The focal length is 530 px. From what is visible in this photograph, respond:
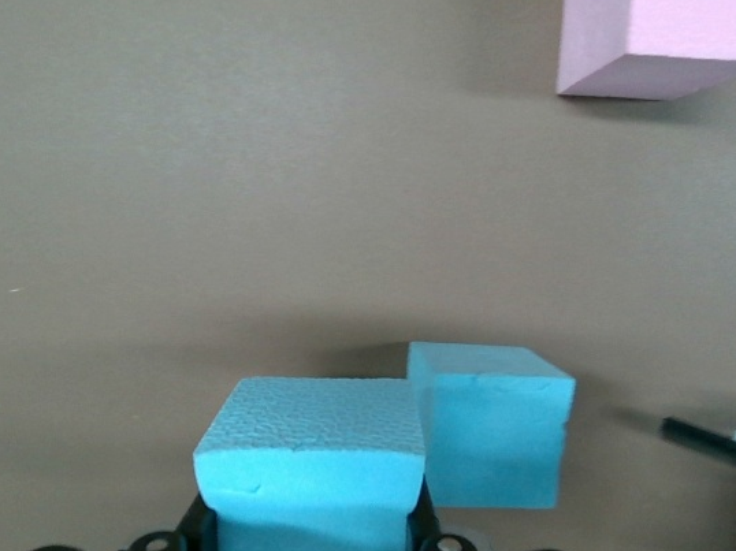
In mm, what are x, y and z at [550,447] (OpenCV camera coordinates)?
(77, 73, 222)

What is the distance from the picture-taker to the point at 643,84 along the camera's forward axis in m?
0.244

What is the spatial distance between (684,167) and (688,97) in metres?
0.034

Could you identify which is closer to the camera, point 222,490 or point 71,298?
point 222,490

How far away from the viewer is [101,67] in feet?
0.820

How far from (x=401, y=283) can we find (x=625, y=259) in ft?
0.389

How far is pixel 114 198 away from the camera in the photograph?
0.257 meters

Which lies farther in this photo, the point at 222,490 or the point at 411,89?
the point at 411,89

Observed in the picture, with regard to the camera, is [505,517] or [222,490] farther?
[505,517]

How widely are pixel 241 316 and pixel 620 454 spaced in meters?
0.221

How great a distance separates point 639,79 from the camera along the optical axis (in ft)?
0.787

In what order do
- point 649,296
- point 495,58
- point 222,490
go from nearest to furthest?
point 222,490, point 495,58, point 649,296

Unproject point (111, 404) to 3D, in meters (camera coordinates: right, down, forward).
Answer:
(-0.134, 0.067, 0.269)

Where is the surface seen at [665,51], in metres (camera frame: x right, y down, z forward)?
(0.113, -0.085, 0.208)

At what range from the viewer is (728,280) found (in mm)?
287

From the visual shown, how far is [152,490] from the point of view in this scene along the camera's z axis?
276 mm

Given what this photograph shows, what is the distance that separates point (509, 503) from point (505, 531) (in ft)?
0.286

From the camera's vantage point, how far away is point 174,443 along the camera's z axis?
0.897 ft

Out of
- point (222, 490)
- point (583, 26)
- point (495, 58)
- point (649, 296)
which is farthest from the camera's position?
point (649, 296)

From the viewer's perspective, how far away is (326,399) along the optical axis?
161 millimetres

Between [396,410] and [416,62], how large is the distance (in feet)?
0.588

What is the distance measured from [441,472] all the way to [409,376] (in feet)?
0.187

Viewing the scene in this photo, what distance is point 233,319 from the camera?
26.9cm
